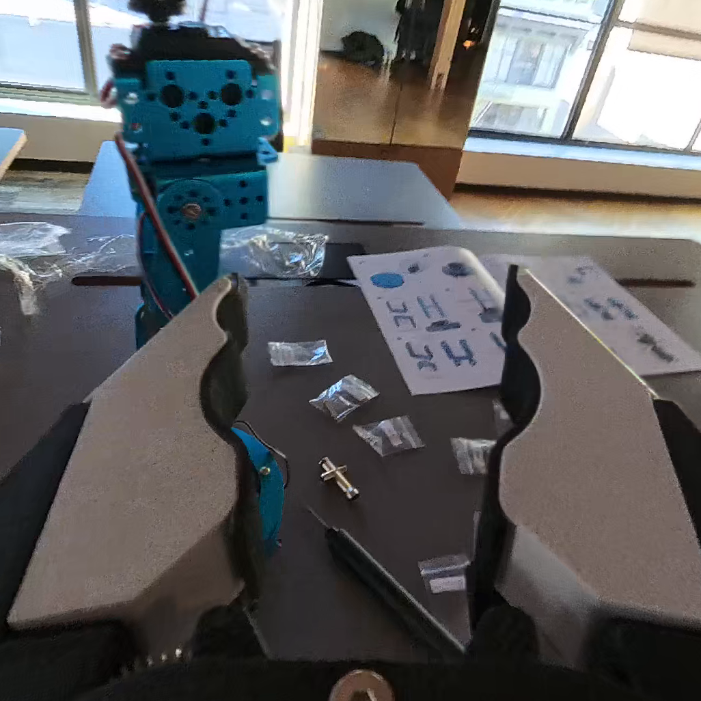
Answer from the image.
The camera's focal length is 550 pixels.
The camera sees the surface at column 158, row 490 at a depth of 7.8 centimetres.
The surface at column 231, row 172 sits 21.4 centimetres from the camera.
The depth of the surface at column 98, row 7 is 303.1 centimetres.
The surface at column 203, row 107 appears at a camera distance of 20.3 centimetres.
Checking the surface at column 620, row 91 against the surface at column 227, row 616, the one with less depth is the surface at column 227, row 616.
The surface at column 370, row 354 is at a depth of 61.4 centimetres.
